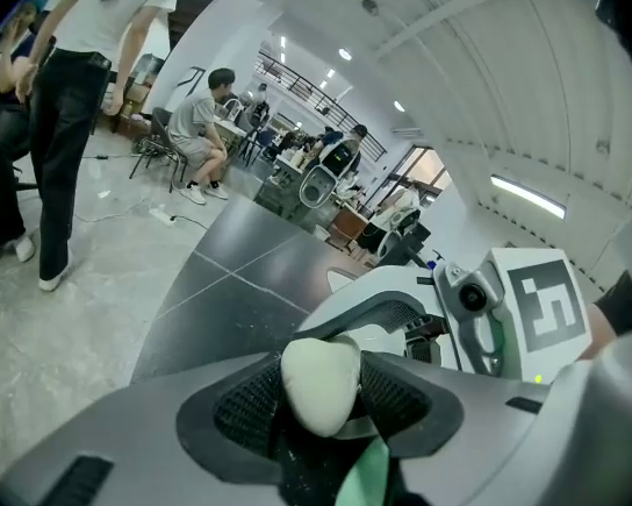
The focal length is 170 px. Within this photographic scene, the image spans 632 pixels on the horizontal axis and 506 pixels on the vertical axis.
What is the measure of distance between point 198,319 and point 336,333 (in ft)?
0.353

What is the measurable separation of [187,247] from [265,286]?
123.5 cm

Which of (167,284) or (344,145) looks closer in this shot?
(167,284)

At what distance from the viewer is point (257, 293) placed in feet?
0.585

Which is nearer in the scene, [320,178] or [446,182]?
[320,178]

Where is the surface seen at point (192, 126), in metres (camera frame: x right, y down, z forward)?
(-1.068, -1.113, 1.176)

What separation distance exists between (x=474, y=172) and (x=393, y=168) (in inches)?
183.23

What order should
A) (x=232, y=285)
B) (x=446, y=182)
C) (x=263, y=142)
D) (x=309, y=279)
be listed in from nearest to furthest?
1. (x=232, y=285)
2. (x=309, y=279)
3. (x=263, y=142)
4. (x=446, y=182)

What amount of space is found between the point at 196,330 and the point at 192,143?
1.854 meters

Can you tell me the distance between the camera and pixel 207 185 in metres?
1.843

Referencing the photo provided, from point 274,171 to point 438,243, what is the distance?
13.284ft

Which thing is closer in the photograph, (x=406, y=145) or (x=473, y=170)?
(x=473, y=170)

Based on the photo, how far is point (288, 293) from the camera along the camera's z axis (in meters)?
0.208

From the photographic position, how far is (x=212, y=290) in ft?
0.477

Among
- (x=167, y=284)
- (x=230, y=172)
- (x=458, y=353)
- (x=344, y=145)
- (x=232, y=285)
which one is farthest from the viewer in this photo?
(x=230, y=172)

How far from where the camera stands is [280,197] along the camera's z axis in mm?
2536

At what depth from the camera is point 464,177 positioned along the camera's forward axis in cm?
281.7

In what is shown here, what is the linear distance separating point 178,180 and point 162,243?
3.609 feet

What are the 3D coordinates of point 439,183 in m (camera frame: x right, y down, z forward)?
(3.890, -2.279, 4.716)

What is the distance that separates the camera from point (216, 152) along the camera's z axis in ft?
4.916

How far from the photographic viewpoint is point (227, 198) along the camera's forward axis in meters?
2.003

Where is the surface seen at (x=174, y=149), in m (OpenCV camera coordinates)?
(-1.225, -0.920, 1.190)

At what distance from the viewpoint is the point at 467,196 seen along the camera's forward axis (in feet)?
10.265
